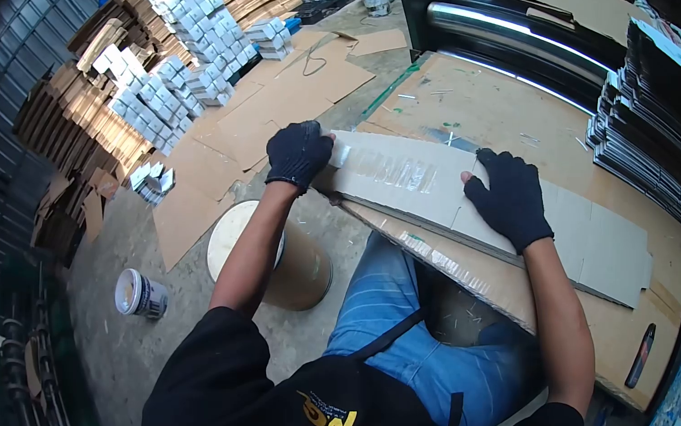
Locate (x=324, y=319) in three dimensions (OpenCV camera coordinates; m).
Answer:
(-0.078, 0.494, 1.234)

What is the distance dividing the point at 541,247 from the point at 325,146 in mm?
357

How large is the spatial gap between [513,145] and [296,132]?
0.392 m

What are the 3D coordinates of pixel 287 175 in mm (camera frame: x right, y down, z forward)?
(-75, -53, 389)

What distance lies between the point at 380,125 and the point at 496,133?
23.7 centimetres

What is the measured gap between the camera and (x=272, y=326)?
1.287 m

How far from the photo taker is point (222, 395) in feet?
0.583

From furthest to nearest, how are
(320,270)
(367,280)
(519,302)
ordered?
1. (320,270)
2. (367,280)
3. (519,302)

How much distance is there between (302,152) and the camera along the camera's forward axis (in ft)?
1.328

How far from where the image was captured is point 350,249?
1.348 meters

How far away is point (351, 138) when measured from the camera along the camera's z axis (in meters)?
0.534

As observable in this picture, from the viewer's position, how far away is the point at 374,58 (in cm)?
195.9

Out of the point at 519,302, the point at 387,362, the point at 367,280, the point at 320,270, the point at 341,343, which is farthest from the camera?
the point at 320,270

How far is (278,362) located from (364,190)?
111.7cm

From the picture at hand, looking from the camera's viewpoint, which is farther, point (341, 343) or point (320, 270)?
point (320, 270)

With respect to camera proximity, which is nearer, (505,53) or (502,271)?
(502,271)

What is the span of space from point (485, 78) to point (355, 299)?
60.4 cm

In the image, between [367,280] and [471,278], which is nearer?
[471,278]

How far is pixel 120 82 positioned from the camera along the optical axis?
64.75 inches

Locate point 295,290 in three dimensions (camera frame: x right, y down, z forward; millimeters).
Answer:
(-200, 344, 1195)

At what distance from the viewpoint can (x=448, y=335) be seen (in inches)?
40.75

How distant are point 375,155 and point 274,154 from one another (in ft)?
0.585

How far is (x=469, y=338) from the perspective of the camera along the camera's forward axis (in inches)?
38.60
